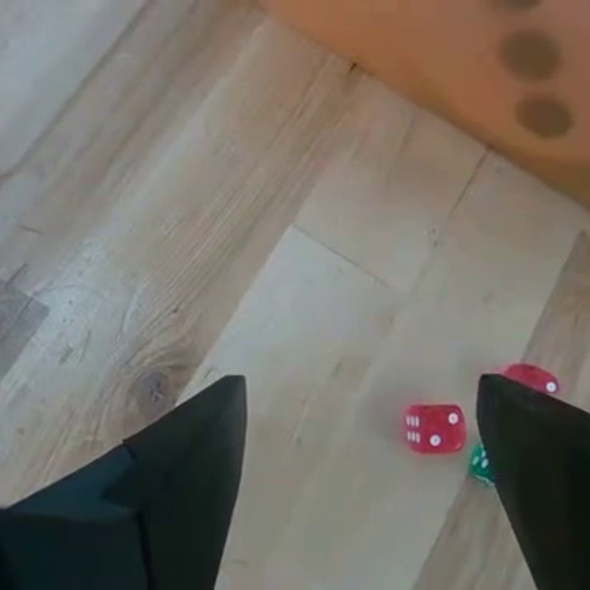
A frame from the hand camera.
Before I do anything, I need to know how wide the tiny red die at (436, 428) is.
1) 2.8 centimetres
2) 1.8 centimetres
2) 1.8 centimetres
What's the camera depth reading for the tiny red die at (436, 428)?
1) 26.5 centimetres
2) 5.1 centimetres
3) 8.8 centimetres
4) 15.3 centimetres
4) 15.3 centimetres
